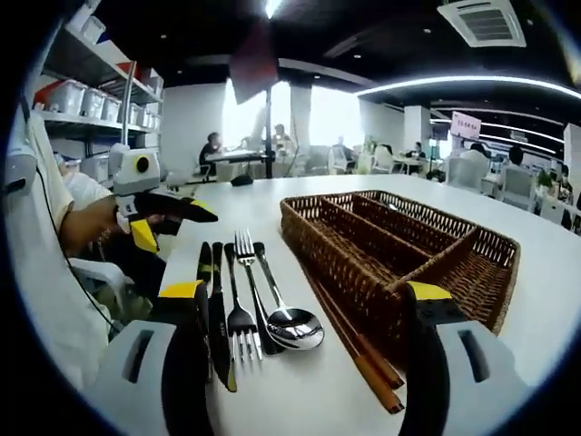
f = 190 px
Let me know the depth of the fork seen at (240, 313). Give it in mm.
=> I'd estimate 151 millimeters.
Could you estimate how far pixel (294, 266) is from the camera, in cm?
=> It's 23.5 centimeters away.
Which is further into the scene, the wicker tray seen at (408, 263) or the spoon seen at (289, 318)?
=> The wicker tray, by depth.
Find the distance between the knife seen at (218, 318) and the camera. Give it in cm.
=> Roughly 14.1 centimeters.
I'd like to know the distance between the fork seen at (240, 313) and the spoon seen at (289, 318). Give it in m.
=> Somewhere around 0.054 meters.
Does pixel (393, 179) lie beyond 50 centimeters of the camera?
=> yes
